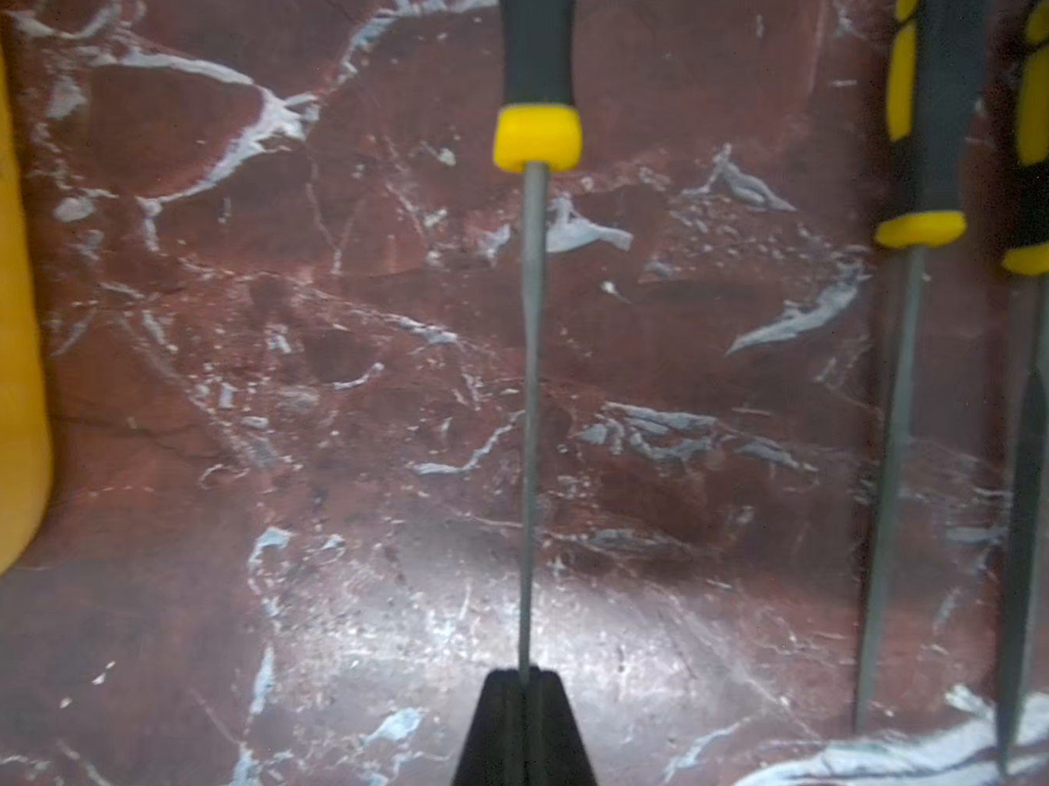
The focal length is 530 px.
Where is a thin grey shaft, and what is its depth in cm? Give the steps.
Location: (899, 411)
Edge pixels: (858, 732), (920, 245)
Span in the image = √((920 − 858)² + (732 − 245)²) = 491 px
True span ≈ 11.5 cm
Depth = focal length × true span / span in the image = 530 × 11.5 / 491 = 12.4 cm
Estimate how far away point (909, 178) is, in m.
0.119
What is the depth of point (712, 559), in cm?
14.1
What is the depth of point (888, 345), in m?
0.133
